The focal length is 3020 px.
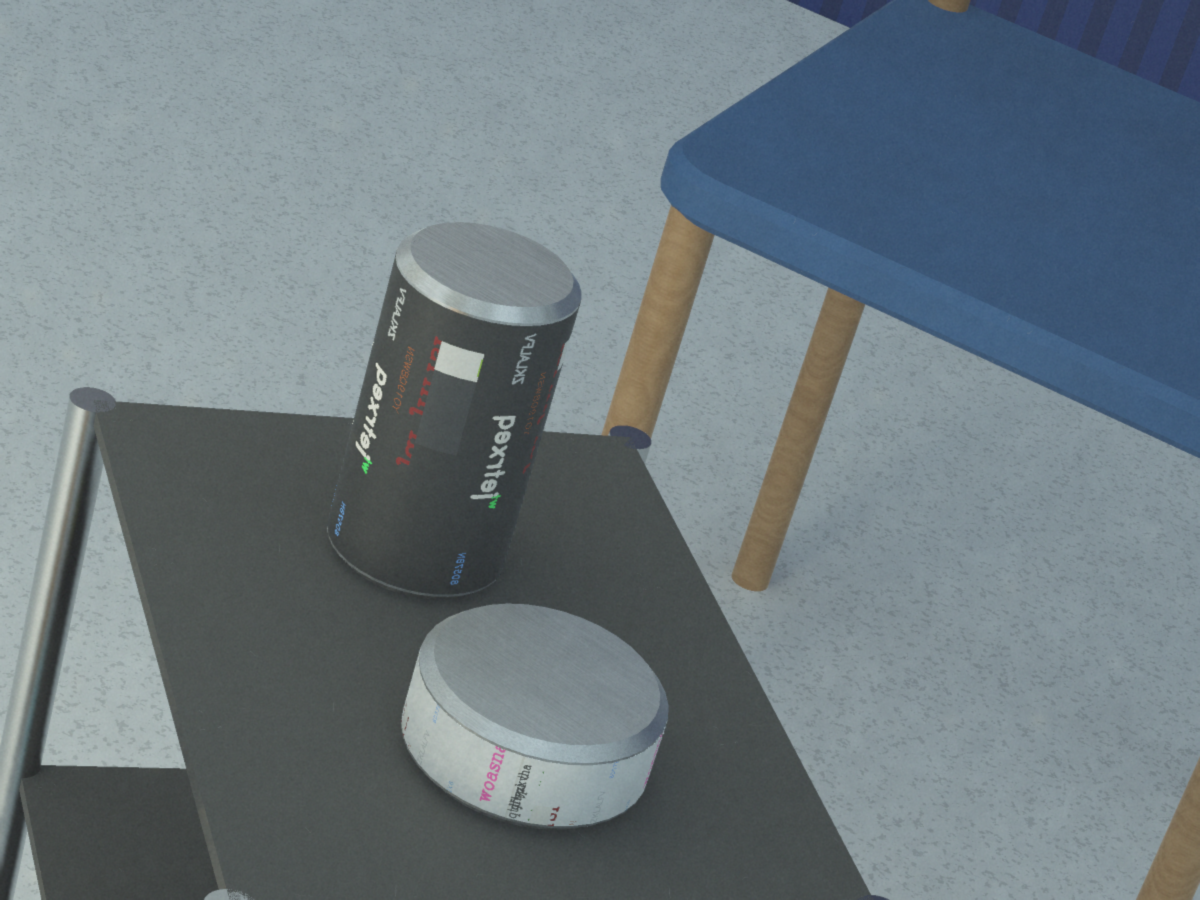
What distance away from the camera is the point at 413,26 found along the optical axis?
9.446ft

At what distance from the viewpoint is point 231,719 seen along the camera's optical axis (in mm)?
989

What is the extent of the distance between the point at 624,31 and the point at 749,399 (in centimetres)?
70.6

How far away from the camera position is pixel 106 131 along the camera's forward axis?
8.282 feet

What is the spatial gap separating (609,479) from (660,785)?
0.194 m

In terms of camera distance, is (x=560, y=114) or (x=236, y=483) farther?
(x=560, y=114)

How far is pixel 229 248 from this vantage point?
2.405 metres

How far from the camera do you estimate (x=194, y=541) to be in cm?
107.2

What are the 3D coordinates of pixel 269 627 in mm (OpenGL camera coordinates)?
(-114, -61, -1039)

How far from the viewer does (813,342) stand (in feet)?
6.809

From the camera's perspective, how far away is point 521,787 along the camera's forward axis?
0.967 metres

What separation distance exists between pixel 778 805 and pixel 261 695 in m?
0.179

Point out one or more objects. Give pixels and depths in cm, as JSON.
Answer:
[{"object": "can", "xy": [534, 716], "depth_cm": 97.3}]

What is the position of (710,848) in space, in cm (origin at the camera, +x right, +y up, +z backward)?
(3.6, -13.2, -99.6)

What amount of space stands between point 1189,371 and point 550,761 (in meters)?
0.707

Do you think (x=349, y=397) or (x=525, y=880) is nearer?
(x=525, y=880)

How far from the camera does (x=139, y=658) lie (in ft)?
6.266
